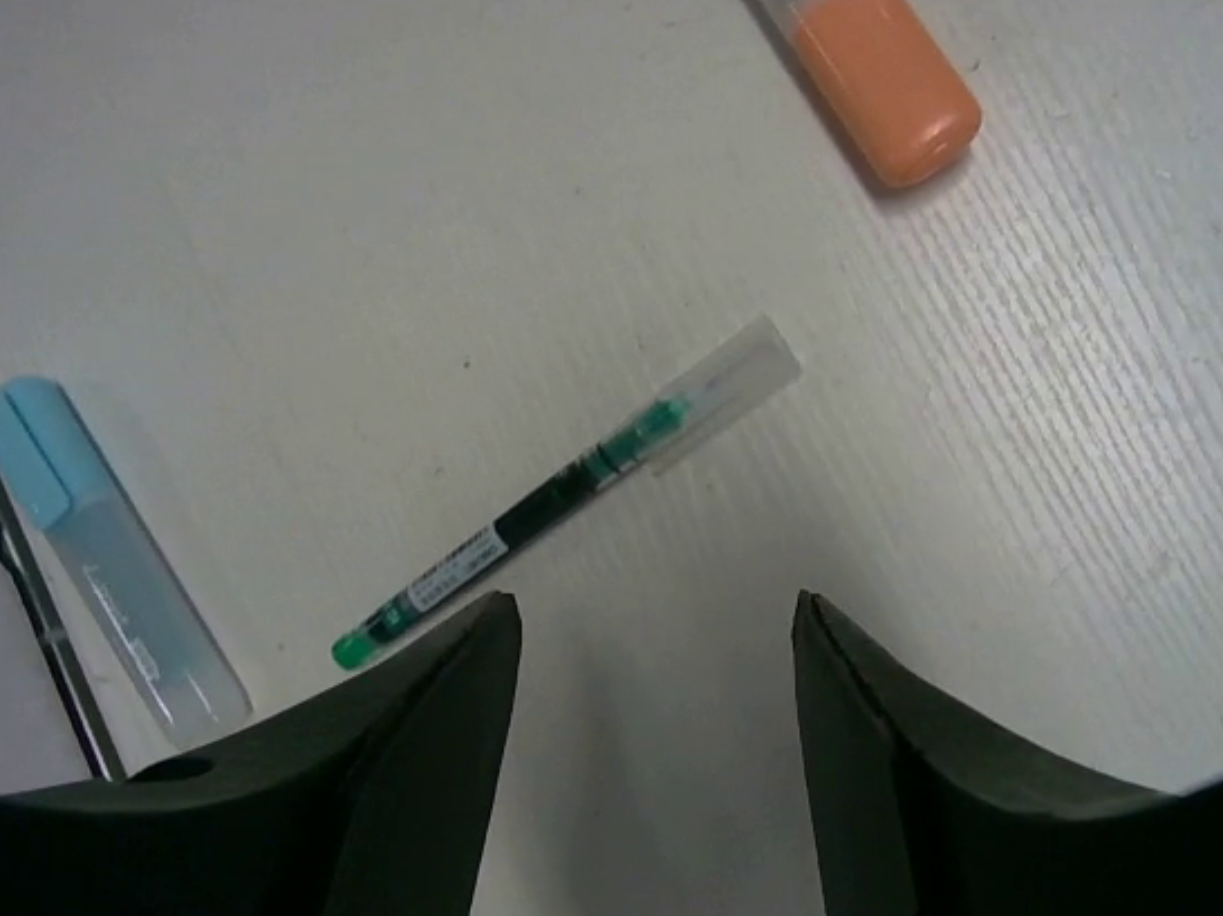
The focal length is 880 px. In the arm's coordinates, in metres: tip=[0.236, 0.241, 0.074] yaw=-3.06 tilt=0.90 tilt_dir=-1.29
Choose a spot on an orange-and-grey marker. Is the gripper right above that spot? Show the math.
Orange-and-grey marker: at (861, 59)
Going straight down, the gripper lands at: (728, 583)
Error right in the image: about 0.031 m
Error up in the image: about 0.111 m
Image right, in the arm's axes = (cos(yaw), sin(yaw)) = (cos(-3.06), sin(-3.06)) = (-0.997, -0.082)
Image up, in the arm's axes = (-sin(yaw), cos(yaw)) = (0.082, -0.997)
Move = error right * image right + error up * image up = 0.031 * (-0.997, -0.082) + 0.111 * (0.082, -0.997) = (-0.022, -0.113) m
New position = tip + move = (0.236, 0.241) + (-0.022, -0.113) = (0.214, 0.128) m
Length of the move = sqrt((-0.022)^2 + (-0.113)^2) = 0.115 m
Lined up (within 0.02 m)? 0.115 >= 0.02, so no
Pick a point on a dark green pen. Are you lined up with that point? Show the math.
Dark green pen: at (561, 498)
Going straight down, the gripper lands at: (728, 583)
Error right in the image: about -0.040 m
Error up in the image: about 0.019 m
Image right, in the arm's axes = (cos(yaw), sin(yaw)) = (cos(-3.06), sin(-3.06)) = (-0.997, -0.082)
Image up, in the arm's axes = (-sin(yaw), cos(yaw)) = (0.082, -0.997)
Move = error right * image right + error up * image up = -0.040 * (-0.997, -0.082) + 0.019 * (0.082, -0.997) = (0.041, -0.016) m
New position = tip + move = (0.236, 0.241) + (0.041, -0.016) = (0.277, 0.225) m
Length of the move = sqrt(0.041^2 + (-0.016)^2) = 0.044 m
Lined up (within 0.02 m)? 0.044 >= 0.02, so no
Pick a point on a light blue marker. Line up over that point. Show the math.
Light blue marker: at (110, 574)
Going straight down, the gripper lands at: (728, 583)
Error right in the image: about -0.176 m
Error up in the image: about -0.003 m
Image right, in the arm's axes = (cos(yaw), sin(yaw)) = (cos(-3.06), sin(-3.06)) = (-0.997, -0.082)
Image up, in the arm's axes = (-sin(yaw), cos(yaw)) = (0.082, -0.997)
Move = error right * image right + error up * image up = -0.176 * (-0.997, -0.082) + (-0.003) * (0.082, -0.997) = (0.175, 0.017) m
New position = tip + move = (0.236, 0.241) + (0.175, 0.017) = (0.411, 0.258) m
Length of the move = sqrt(0.175^2 + 0.017^2) = 0.176 m
Lined up before the move (within 0.02 m)? 0.176 >= 0.02, so no
